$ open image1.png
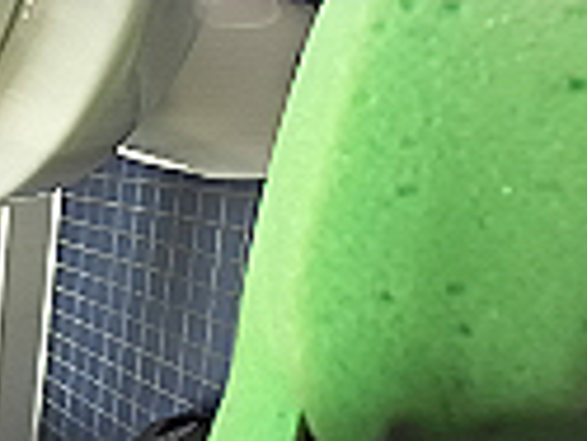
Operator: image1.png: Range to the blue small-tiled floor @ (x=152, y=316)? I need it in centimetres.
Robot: 71.9 cm
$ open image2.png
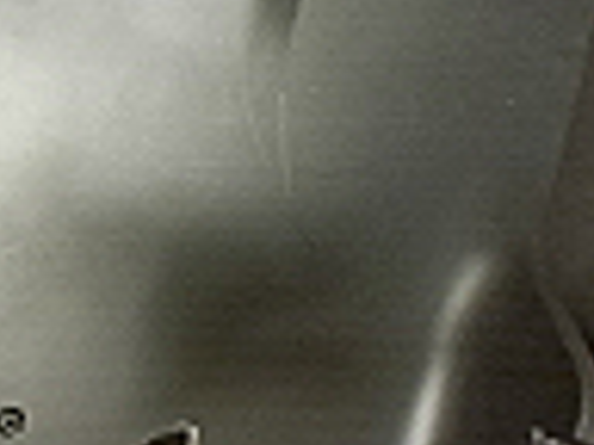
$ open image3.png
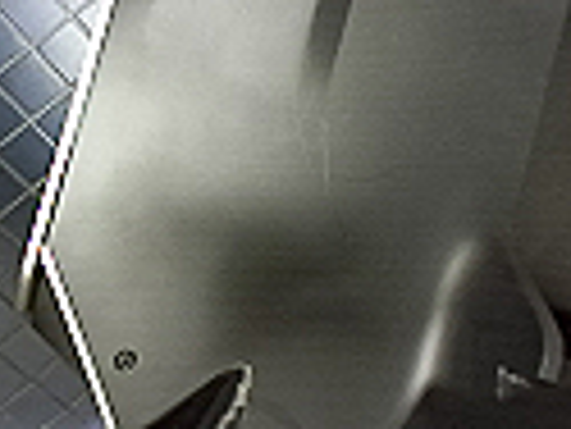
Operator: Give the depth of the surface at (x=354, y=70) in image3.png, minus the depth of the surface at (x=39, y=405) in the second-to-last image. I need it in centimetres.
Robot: 2.9 cm
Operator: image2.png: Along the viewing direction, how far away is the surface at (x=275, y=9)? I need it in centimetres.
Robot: 19.4 cm
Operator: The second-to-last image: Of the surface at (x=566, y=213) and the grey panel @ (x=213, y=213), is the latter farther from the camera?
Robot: no
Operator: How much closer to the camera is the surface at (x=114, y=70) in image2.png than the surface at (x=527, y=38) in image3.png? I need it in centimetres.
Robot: 4.6 cm
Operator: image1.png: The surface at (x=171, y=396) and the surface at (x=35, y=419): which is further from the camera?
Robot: the surface at (x=35, y=419)
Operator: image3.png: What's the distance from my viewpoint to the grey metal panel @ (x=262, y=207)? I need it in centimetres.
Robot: 19.2 cm
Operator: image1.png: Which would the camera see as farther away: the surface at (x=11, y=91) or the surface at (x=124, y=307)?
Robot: the surface at (x=124, y=307)
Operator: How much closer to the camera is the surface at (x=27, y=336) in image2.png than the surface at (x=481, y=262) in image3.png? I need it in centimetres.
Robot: 3.7 cm
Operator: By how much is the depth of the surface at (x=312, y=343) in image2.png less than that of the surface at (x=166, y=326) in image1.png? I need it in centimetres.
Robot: 50.1 cm
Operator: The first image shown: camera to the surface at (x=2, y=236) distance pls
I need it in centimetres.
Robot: 80.0 cm
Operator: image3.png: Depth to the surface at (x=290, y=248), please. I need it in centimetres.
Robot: 19.5 cm
